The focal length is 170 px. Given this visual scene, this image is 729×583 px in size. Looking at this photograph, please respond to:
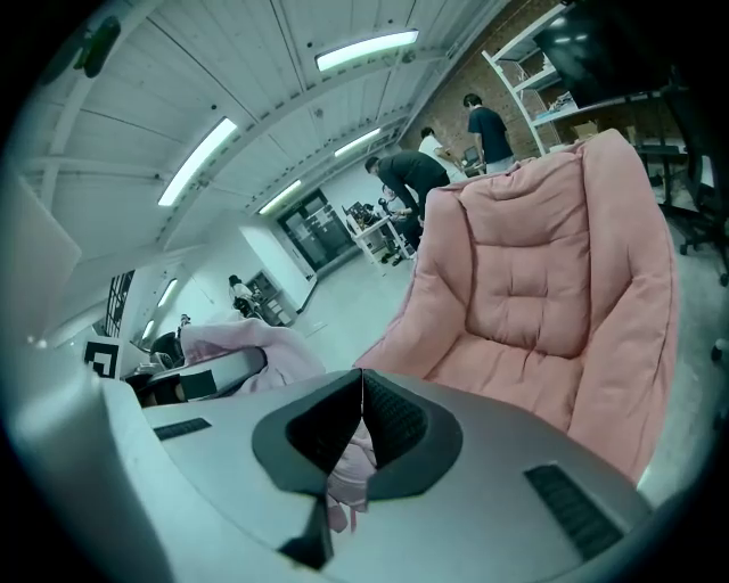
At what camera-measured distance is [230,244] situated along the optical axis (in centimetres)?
309.5

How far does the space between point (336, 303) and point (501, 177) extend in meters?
2.765

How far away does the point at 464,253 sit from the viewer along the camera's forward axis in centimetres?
50.3

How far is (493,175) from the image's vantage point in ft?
1.274

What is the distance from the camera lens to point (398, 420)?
0.073 m

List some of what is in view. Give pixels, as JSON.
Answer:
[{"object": "cloth", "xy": [344, 484]}]

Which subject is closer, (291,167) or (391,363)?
(391,363)

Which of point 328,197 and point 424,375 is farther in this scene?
point 328,197

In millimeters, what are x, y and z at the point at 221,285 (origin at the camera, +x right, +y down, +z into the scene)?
(-3247, -70, 3228)

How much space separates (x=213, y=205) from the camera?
2.459m

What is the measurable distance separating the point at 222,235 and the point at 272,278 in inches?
60.26

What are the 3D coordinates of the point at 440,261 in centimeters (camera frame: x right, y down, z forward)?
(23.8, -8.6, 52.0)

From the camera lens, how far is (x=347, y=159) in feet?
13.783

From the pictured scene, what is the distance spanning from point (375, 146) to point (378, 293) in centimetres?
454.6

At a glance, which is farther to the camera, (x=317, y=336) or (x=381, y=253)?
(x=381, y=253)

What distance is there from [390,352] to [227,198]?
405.8 cm

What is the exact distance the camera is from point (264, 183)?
322.2 centimetres

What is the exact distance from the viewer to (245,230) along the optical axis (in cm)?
324.2
